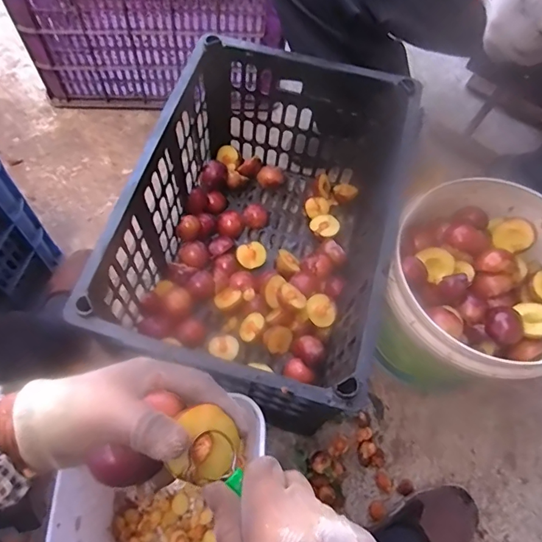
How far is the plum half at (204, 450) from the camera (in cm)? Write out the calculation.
Edges: (203, 403), (203, 485)
Actual size ≈ 5.5 cm
Size in pixels = 485 − 403 = 82 px
Focal length ≈ 450 px
Depth = focal length × actual size / size in pixels = 450 × 5.5 / 82 = 30.2 cm
